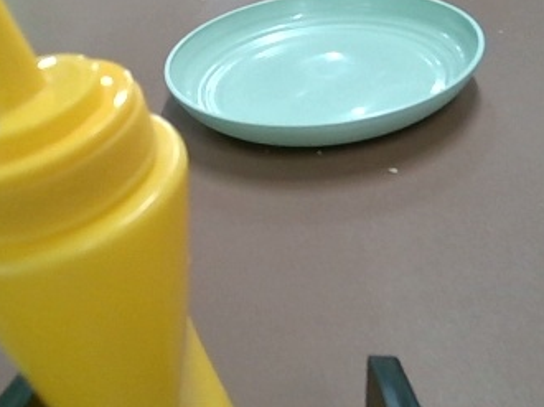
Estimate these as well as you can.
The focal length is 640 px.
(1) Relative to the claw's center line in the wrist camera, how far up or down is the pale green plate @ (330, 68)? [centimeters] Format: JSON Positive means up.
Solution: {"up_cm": 8.0}
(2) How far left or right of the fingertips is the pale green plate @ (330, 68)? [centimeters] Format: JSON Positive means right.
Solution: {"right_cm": 5.8}
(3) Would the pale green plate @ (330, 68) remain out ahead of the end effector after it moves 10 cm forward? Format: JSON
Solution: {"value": true}
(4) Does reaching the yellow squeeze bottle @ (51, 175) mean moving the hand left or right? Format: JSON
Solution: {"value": "left"}
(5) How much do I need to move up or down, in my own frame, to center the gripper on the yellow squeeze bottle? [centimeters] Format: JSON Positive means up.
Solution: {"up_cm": 6.5}
